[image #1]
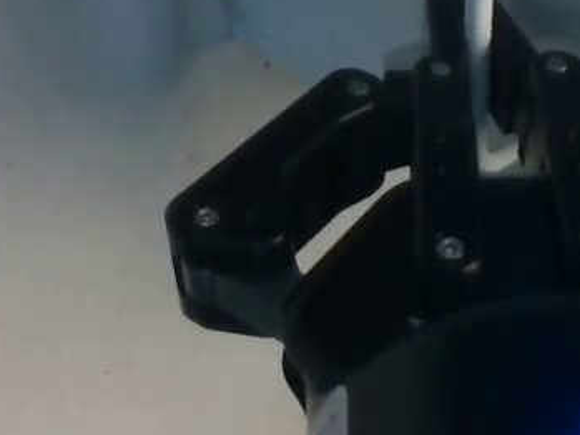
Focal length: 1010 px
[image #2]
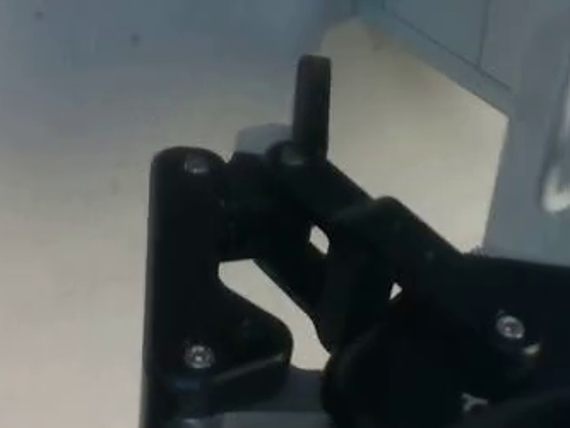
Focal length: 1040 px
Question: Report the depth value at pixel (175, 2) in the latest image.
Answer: About 53.1 cm.

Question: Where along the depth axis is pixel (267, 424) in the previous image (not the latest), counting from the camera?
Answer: About 81.8 cm.

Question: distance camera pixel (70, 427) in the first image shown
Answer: About 67.6 cm.

